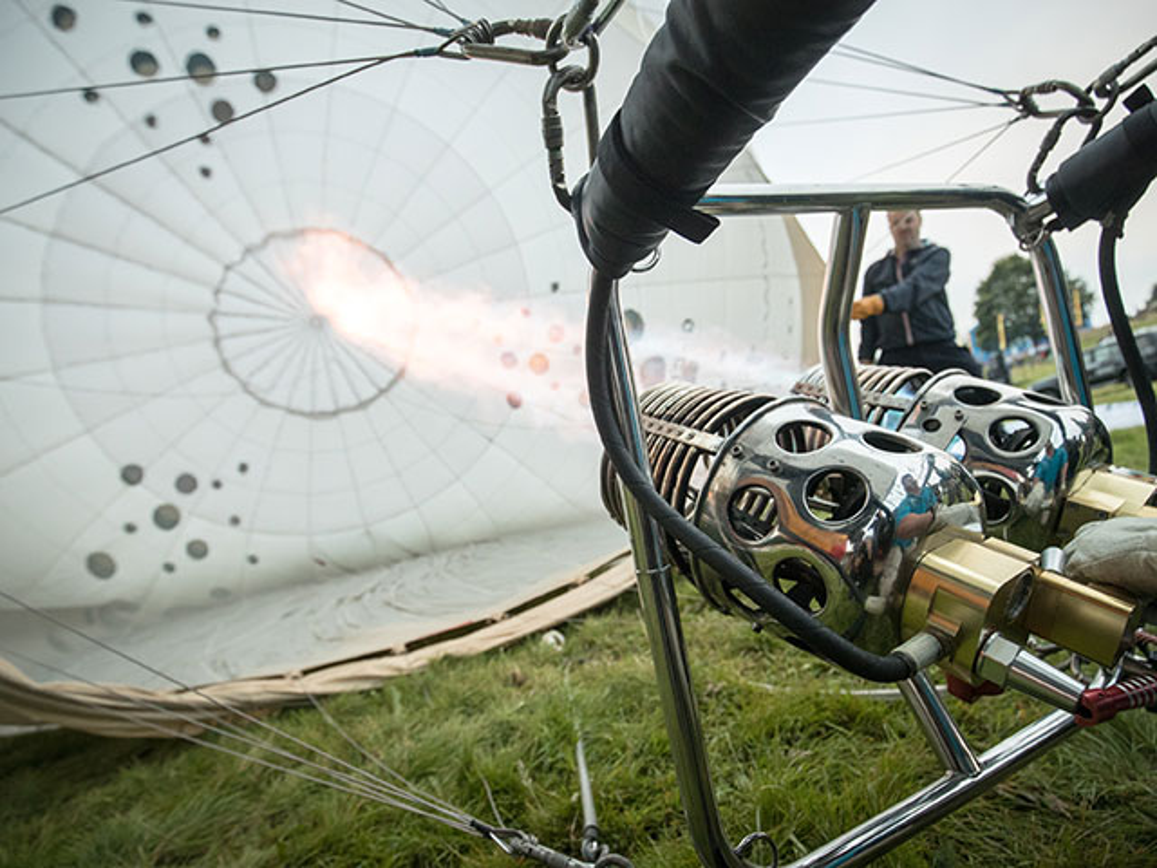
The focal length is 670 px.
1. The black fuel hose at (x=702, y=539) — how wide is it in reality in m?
0.02
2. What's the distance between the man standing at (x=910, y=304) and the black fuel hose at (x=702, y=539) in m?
2.92
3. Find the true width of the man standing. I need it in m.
0.46
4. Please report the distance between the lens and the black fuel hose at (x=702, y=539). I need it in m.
0.75
